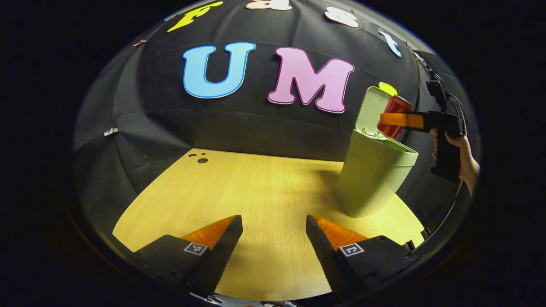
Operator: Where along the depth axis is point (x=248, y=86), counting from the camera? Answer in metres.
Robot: From the lens, point (x=248, y=86) is about 0.509 m away.
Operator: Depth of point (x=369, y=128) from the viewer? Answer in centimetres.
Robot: Along the camera's viewing axis, point (x=369, y=128) is 40.4 cm out.
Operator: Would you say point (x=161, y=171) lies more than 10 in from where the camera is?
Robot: yes
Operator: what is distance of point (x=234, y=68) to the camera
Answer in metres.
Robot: From the viewpoint of this photo, point (x=234, y=68) is 0.448 m away.
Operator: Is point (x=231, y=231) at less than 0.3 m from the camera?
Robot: yes
